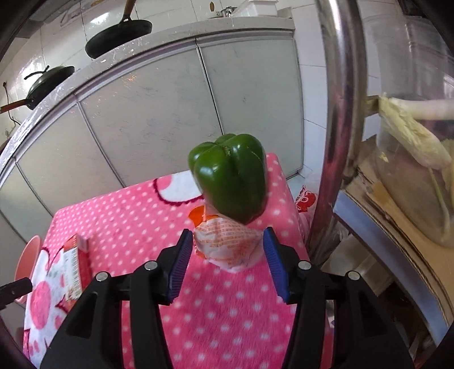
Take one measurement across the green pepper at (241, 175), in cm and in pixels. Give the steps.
Physical size ≈ 6.2 cm
Edges: (202, 193), (266, 164)
Size in pixels = √((266 - 202)² + (193 - 164)²) = 70 px
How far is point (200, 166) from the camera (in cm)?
15.1
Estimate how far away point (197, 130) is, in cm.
54.0
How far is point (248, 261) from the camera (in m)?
0.128
